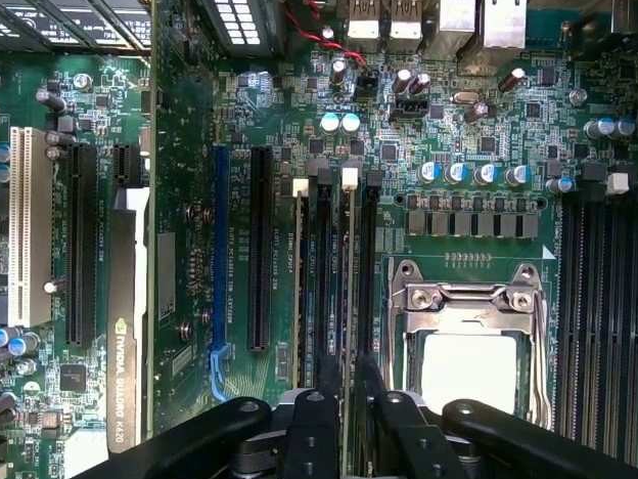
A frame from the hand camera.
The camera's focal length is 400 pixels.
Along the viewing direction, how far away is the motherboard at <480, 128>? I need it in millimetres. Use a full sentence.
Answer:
The estimated depth of the motherboard at <480, 128> from the camera is 186 mm.
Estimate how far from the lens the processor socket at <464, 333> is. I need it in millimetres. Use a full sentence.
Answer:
The camera is separated from the processor socket at <464, 333> by 181 mm.
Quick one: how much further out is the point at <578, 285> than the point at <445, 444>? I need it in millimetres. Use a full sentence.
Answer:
The offset in depth of the point at <578, 285> relative to the point at <445, 444> is 104 mm.
